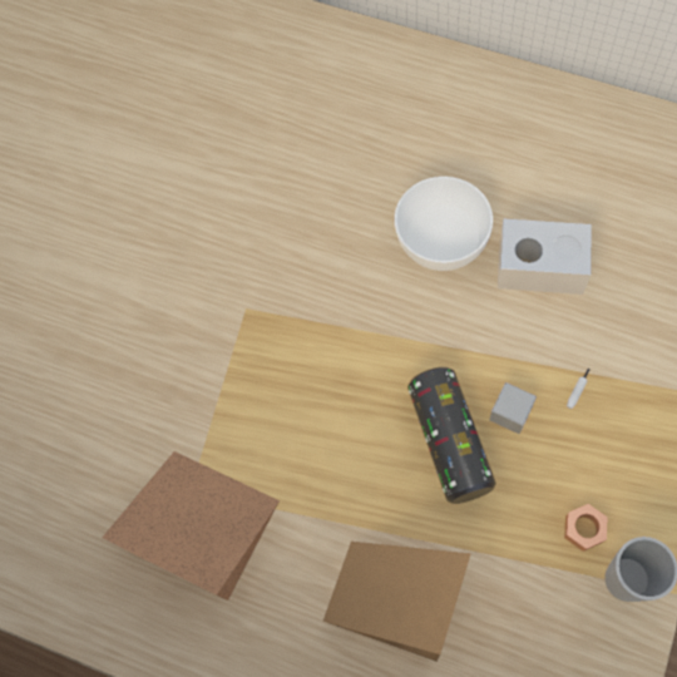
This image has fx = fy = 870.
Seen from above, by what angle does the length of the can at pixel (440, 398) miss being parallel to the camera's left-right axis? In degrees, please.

74°.

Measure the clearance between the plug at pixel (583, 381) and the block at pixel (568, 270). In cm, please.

9.0 centimeters.

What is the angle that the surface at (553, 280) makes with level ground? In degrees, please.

90°.

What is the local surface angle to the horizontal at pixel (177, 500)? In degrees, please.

26°.

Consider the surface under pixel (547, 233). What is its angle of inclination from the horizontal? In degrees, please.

0°.

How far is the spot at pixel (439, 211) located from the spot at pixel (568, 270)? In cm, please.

17.6 centimeters.

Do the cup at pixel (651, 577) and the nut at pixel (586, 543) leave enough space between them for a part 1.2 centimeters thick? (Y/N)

Y.

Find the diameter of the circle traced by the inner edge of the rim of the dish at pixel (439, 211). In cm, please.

10.5 centimeters.

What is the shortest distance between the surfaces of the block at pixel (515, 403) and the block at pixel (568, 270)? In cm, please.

12.4 centimeters.

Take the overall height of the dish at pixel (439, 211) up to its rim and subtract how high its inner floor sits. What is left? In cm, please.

4.1 centimeters.

